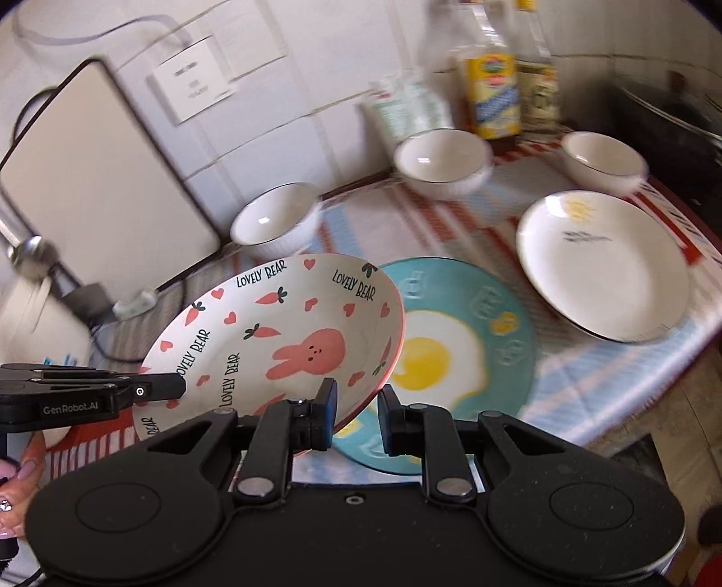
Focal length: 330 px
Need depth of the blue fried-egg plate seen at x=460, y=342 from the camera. 28.2 cm.
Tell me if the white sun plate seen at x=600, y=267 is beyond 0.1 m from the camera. Yes.
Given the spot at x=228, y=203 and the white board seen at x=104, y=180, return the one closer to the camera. The white board seen at x=104, y=180.
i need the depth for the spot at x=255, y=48 30.7 cm.
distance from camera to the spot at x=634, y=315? 23.8 cm.
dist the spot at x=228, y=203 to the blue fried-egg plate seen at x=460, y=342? 38.8 cm.
